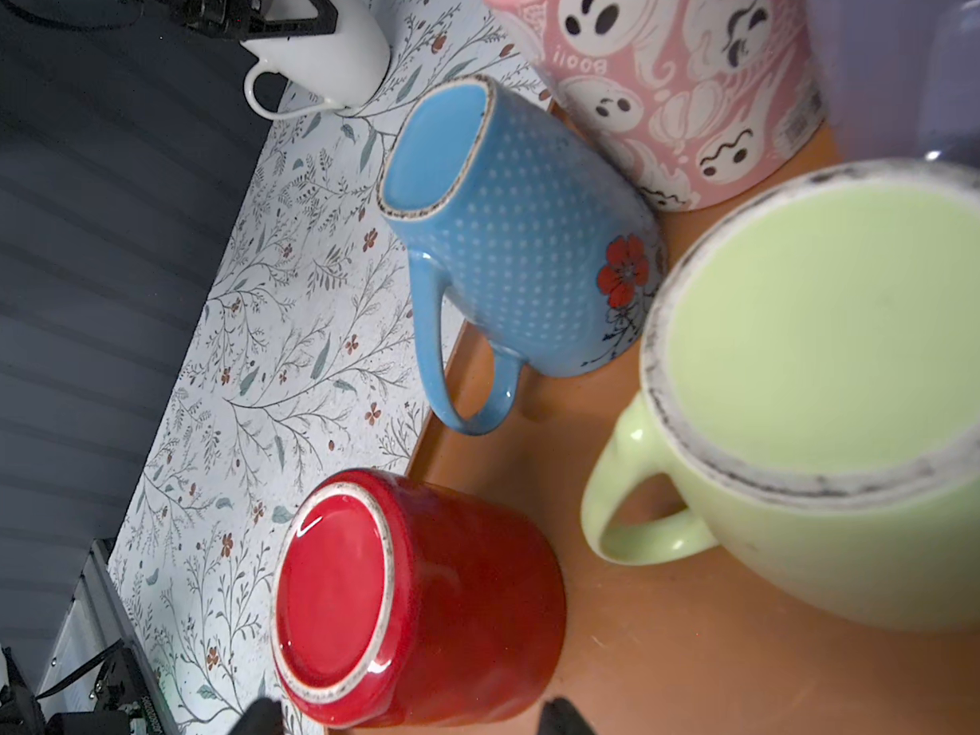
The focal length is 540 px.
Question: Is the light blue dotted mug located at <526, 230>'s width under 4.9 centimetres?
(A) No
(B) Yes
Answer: A

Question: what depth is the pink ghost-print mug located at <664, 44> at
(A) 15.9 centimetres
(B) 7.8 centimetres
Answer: A

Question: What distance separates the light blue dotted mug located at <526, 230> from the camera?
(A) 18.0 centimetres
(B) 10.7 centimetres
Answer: A

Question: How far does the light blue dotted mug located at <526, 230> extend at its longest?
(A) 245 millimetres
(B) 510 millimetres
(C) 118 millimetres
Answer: C

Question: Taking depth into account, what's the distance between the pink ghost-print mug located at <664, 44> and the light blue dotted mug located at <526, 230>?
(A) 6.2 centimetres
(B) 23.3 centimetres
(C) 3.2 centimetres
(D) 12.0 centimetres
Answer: A

